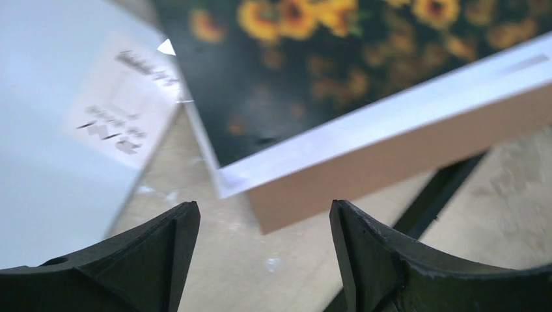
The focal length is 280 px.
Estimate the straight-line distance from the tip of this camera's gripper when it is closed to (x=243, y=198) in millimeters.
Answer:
112

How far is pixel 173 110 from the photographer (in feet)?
0.657

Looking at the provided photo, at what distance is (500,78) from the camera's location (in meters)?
0.272

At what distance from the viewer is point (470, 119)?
0.274 metres

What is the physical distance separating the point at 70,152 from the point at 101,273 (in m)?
0.164

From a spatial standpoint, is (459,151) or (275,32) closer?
(275,32)

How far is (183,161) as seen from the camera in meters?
0.232

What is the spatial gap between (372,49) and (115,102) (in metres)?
0.202

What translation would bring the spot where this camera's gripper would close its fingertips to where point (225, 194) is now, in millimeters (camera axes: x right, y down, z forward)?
(-35, 3, 70)

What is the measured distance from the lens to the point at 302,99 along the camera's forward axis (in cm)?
22.1

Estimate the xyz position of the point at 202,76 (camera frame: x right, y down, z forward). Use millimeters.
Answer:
(-55, -59, 199)

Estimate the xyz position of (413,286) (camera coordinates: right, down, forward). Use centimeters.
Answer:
(3.0, 2.9, 6.3)

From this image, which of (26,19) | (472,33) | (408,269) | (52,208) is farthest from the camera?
(472,33)

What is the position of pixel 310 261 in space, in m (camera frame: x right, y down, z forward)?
(0.033, 0.110, 0.299)

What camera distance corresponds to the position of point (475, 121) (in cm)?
27.7

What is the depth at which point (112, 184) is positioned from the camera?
0.204 metres

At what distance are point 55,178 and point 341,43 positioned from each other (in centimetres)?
23.5

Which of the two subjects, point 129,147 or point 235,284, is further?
point 235,284

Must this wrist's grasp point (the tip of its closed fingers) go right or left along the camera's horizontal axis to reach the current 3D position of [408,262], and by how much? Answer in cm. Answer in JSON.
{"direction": "right", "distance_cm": 3.9}

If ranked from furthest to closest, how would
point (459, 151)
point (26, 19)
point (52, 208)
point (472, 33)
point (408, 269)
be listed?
point (459, 151)
point (472, 33)
point (52, 208)
point (26, 19)
point (408, 269)

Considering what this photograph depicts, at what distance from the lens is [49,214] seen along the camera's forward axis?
19.9cm

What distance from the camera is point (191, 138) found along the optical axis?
229mm

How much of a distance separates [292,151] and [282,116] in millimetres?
29

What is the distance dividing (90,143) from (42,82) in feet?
0.154

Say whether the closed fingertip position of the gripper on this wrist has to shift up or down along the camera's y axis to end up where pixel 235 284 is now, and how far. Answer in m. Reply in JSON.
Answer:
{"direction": "down", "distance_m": 0.101}

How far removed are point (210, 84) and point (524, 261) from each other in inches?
20.28

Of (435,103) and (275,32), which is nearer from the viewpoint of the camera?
(275,32)
